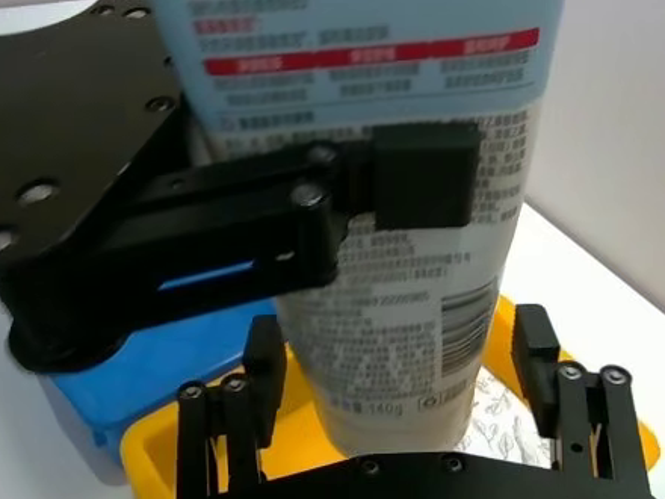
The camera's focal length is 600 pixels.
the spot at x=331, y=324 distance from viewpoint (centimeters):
13.0
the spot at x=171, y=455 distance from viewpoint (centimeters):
31.1
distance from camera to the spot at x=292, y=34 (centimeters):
8.6
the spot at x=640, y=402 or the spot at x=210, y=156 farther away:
spot at x=640, y=402
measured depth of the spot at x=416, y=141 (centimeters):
10.7
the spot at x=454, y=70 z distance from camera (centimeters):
9.1
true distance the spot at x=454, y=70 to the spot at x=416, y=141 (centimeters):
1.9
